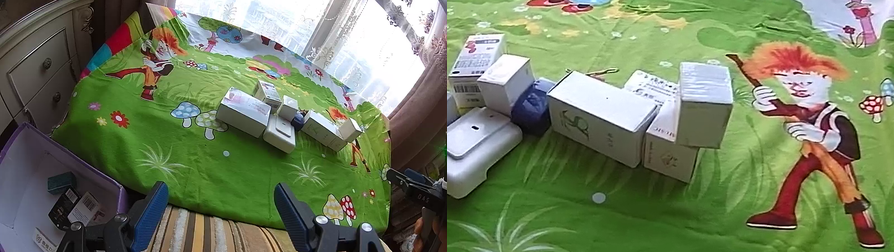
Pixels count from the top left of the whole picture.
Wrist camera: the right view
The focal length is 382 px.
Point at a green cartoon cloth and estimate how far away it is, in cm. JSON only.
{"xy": [615, 236], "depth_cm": 26.3}
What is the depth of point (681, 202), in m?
0.286
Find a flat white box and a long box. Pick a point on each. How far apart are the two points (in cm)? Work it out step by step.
Flat white box: at (470, 149), depth ≈ 26.4 cm
Long box: at (604, 120), depth ≈ 27.2 cm
Difference across the image ≈ 11.0 cm
Depth difference = 27.2 − 26.4 = 0.8 cm
Distance = √(difference across the image² + depth difference²) = √(11.0² + 0.8²) = 11.0 cm
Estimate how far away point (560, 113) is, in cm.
28.9
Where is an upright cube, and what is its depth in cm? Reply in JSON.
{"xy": [706, 102], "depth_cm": 23.3}
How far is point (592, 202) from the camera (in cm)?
27.7
